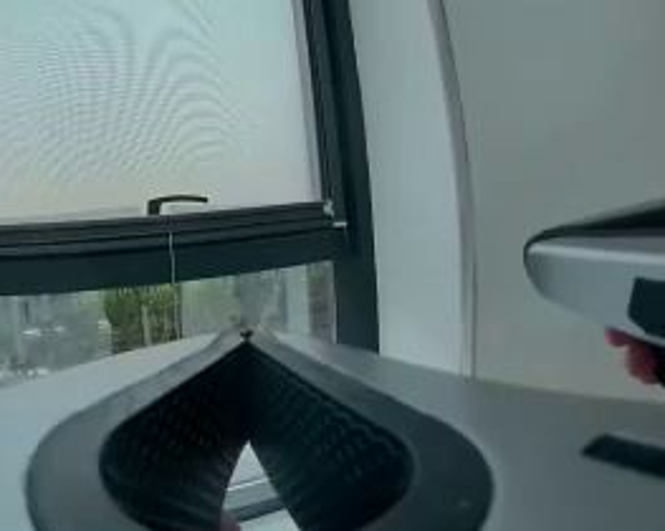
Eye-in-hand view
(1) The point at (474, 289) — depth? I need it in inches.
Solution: 27 in
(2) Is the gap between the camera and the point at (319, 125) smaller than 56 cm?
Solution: No
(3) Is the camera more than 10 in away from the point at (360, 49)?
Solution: Yes
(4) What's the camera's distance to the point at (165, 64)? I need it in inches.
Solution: 27 in
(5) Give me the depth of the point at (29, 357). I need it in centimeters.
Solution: 67 cm
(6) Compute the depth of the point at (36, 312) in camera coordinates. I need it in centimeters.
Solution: 66 cm
